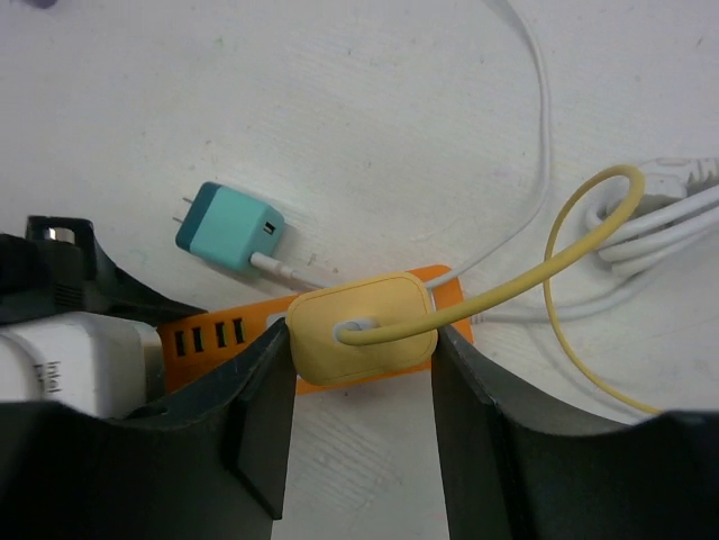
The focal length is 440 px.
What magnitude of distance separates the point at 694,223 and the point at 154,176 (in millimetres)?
300

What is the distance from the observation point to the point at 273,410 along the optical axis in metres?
0.105

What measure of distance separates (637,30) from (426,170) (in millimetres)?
152

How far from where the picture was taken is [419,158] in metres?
0.259

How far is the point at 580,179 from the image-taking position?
248 mm

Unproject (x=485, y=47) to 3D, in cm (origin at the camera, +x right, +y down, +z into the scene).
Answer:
(7.1, -13.9, 26.7)

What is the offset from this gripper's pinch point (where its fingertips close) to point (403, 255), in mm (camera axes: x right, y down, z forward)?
(21, -30, 100)

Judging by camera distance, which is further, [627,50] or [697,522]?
[627,50]

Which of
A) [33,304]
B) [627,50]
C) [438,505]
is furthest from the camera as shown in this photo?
[627,50]

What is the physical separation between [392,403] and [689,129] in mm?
226

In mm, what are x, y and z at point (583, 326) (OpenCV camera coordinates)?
(115, 26, 234)

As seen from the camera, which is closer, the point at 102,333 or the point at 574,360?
the point at 102,333

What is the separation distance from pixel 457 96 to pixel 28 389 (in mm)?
254

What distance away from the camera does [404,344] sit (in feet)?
0.441

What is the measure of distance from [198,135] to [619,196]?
0.252 metres

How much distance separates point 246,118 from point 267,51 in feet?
0.157

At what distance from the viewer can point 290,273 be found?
24.1cm

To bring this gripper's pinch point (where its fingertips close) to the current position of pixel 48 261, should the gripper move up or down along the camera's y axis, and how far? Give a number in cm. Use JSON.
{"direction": "up", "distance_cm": 2.3}

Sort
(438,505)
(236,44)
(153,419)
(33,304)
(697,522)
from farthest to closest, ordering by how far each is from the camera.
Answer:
1. (236,44)
2. (438,505)
3. (33,304)
4. (153,419)
5. (697,522)

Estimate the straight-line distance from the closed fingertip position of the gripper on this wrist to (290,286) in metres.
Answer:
0.113

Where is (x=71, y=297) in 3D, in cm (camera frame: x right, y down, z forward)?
(-9.2, 0.6, 13.5)

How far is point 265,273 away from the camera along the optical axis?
25.5cm

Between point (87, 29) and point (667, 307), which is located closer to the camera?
point (667, 307)

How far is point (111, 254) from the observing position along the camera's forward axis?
0.877 feet

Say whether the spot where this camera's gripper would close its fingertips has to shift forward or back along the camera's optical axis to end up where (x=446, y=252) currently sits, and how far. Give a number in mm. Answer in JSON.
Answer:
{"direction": "forward", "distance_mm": 99}

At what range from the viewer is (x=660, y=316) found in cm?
23.1

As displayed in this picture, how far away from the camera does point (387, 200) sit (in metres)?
0.256
